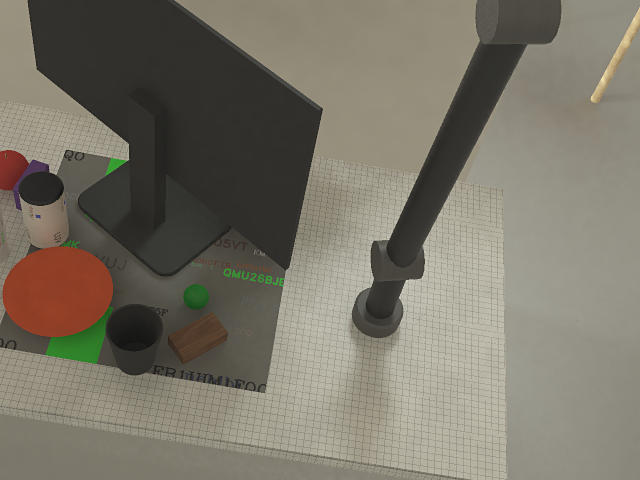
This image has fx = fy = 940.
Quick one: the surface at 540,186 nearer the lens than the monitor at 180,128?
No
Distance of the cup at 134,336 from the lens (feet)? Leave out the unit.
4.6
I need the actual distance from the monitor at 180,128 to the surface at 160,261, not the on-screen one. In feet, please. Leave out the unit.
0.8
The block at 197,338 — depth (feet)? Leave out the unit.
4.6
Please compute the straight-line distance between the cup at 134,336 and the ball at 196,296. In feet, please. Leave out the unit.
0.4
Between the block at 197,338 and the surface at 628,372, what's the distance (feet)? Leave out the unit.
4.6
How far away from the viewer does the ball at 196,296 sit (feet)? Leave out the unit.
4.7
